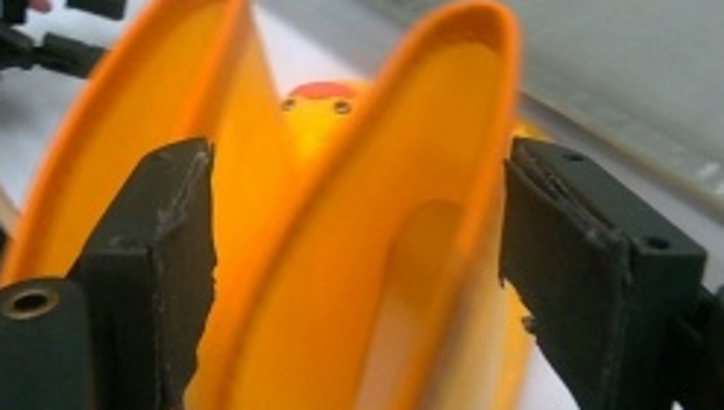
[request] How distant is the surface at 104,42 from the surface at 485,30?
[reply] 37 centimetres
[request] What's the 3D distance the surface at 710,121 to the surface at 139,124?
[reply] 29 centimetres
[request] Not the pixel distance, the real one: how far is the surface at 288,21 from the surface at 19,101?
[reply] 22 centimetres
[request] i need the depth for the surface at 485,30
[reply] 18 centimetres
